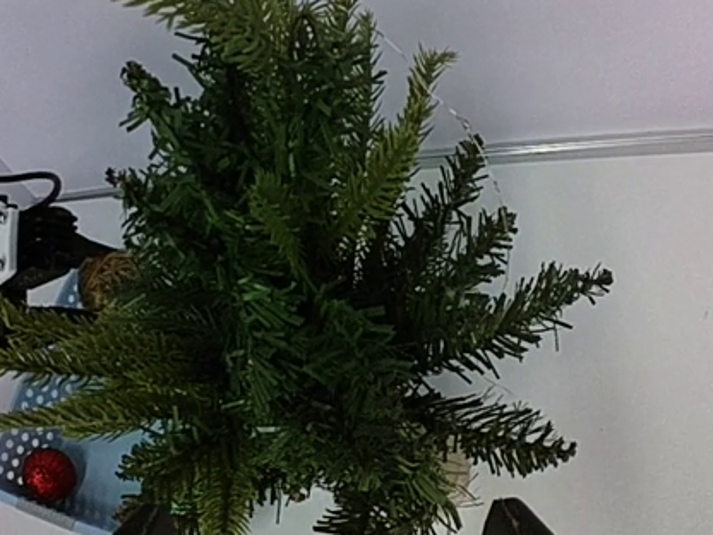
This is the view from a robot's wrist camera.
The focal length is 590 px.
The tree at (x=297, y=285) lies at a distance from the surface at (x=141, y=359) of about 2.4in.
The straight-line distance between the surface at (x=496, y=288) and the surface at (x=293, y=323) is 14.8in.
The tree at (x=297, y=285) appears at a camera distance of 8.1in.
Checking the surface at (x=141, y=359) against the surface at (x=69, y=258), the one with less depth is the surface at (x=141, y=359).
